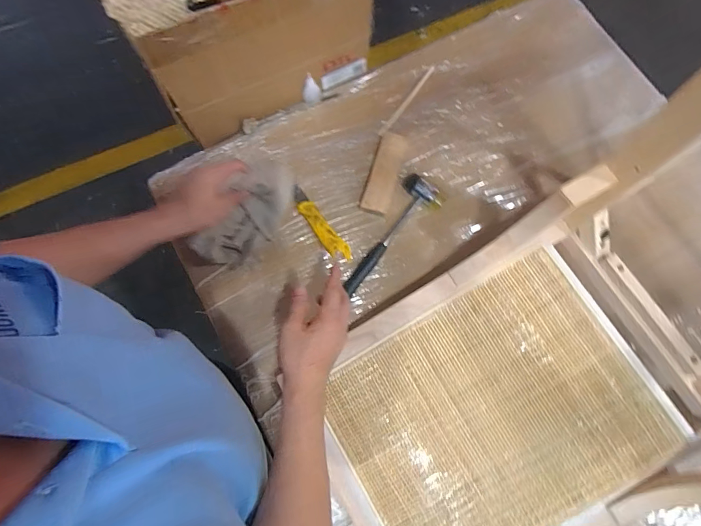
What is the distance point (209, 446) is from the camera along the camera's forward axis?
11.73 inches

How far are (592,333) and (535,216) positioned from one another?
210 mm

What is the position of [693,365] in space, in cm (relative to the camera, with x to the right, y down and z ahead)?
(49.4, 14.7, 55.0)

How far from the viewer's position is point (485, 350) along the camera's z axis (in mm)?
600

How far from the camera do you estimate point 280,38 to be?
0.626m

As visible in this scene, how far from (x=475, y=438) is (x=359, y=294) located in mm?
294

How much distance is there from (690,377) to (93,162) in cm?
197.4

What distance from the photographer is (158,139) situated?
5.253 feet

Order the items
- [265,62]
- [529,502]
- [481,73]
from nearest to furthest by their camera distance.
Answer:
1. [529,502]
2. [265,62]
3. [481,73]

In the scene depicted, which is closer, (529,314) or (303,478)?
(303,478)

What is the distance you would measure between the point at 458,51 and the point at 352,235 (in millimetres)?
475

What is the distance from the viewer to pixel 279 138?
2.512 ft

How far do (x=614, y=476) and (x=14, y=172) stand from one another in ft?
7.780

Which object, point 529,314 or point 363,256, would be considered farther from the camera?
point 363,256

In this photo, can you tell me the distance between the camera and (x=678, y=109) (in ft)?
1.285

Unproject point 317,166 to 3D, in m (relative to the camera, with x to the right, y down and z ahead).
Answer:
(-0.065, -0.191, 0.753)

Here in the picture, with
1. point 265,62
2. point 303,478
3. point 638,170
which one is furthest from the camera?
point 265,62

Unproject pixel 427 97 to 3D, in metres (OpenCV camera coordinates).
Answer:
(0.158, -0.340, 0.784)

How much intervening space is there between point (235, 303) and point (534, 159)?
638mm

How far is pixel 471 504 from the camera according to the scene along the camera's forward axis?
566 mm

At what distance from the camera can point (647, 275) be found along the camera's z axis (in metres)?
0.698

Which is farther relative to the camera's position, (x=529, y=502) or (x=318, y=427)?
(x=529, y=502)

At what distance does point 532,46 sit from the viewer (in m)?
0.817
